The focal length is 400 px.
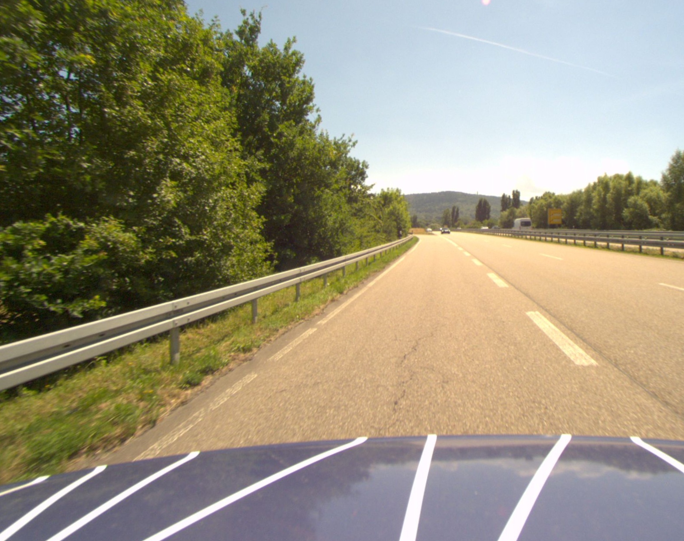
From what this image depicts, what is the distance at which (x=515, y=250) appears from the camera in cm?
2430

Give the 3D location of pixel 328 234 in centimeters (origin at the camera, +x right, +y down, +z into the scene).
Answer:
(-39, -149, 1670)

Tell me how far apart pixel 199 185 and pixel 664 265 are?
50.2 ft

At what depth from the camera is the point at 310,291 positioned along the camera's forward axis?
11759mm

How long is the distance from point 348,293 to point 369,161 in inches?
864

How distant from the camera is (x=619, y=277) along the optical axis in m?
10.6

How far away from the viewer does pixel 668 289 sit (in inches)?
317

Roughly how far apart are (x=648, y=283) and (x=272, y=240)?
1187cm

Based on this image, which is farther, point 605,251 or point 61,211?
point 605,251

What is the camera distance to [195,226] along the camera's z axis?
8.04 meters

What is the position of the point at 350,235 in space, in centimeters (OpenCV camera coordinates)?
(46, -134, 1513)

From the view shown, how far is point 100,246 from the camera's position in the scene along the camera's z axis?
6.14 meters

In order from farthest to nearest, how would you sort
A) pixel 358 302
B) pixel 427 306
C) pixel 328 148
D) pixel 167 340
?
pixel 328 148 > pixel 358 302 > pixel 427 306 > pixel 167 340

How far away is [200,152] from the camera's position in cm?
800

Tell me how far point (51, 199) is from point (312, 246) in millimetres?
8474

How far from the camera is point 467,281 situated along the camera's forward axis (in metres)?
11.6

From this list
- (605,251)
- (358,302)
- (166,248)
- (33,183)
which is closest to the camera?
(33,183)

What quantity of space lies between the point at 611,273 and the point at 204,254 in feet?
38.5

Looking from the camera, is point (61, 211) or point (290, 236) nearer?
point (61, 211)

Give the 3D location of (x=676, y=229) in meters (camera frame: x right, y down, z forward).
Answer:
(38.88, -4.47, 38.57)

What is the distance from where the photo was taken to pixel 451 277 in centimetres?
1289

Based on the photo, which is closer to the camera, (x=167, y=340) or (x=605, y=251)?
(x=167, y=340)

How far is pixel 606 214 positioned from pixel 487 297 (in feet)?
192
